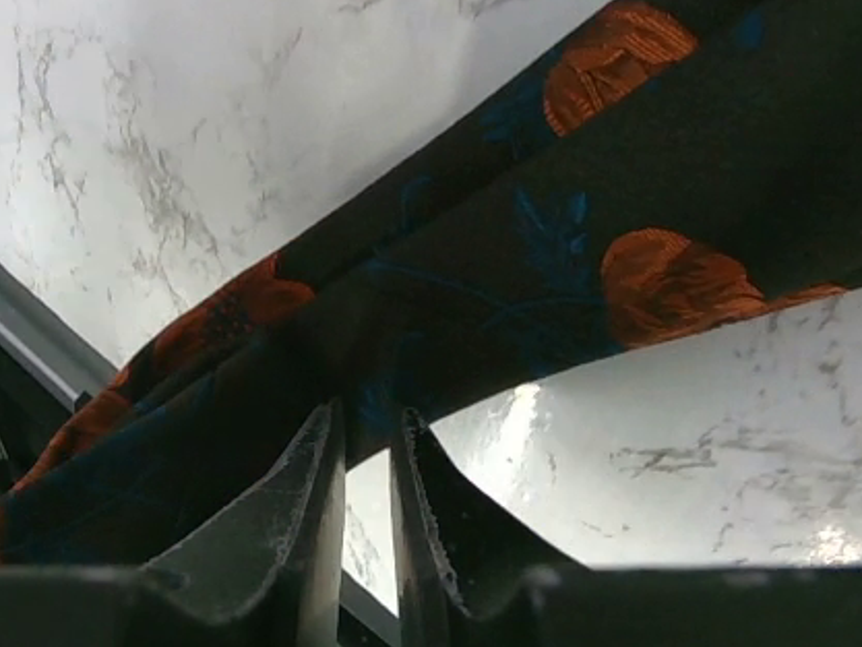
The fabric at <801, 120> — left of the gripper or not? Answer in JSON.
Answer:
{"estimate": false}
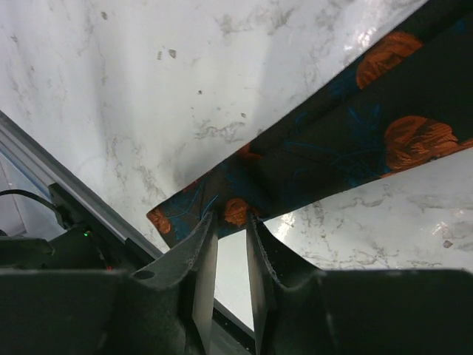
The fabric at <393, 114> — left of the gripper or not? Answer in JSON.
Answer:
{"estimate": false}
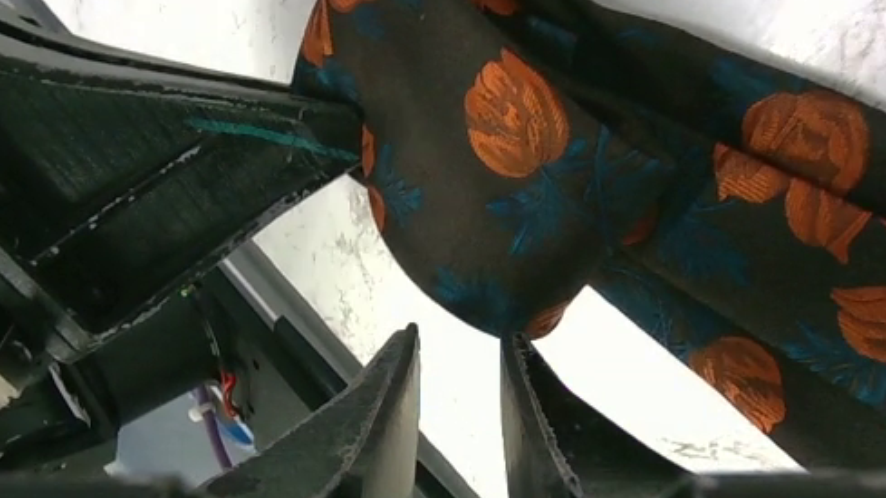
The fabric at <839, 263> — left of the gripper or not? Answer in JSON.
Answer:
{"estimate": false}
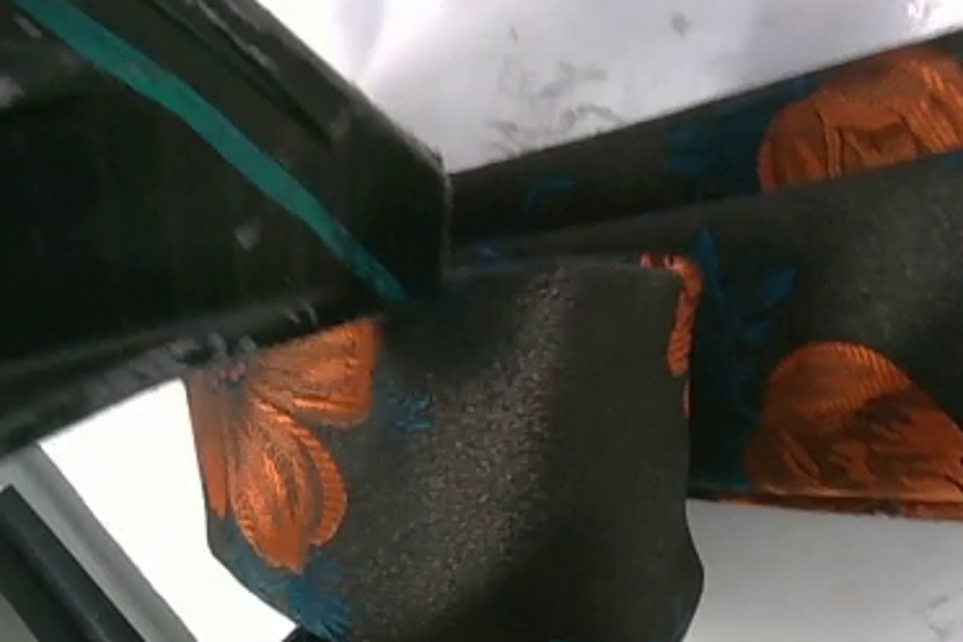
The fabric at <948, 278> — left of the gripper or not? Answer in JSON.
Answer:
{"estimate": false}
